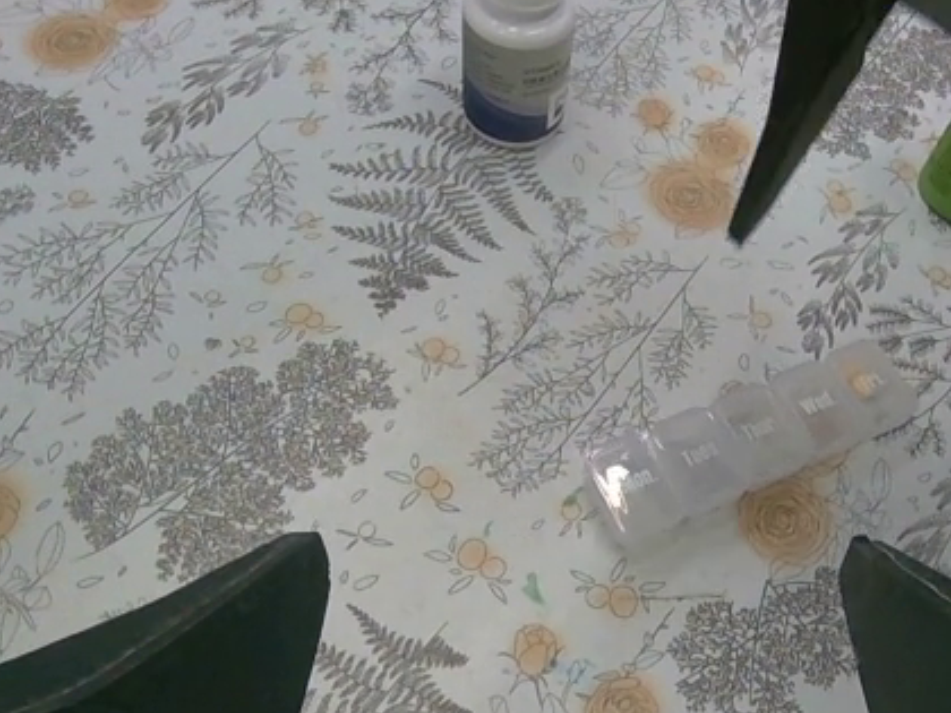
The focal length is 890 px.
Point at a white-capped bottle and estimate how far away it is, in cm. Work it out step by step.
Position in the image: (517, 26)
Opposite edges: (463, 37), (571, 37)
Span in the image = 571 - 463 = 108 px
True span ≈ 4.8 cm
Depth = focal length · true span / span in the image = 890 · 4.8 / 108 = 39.6 cm
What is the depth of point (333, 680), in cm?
31.6
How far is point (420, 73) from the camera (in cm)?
45.0
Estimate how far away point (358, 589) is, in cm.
33.1
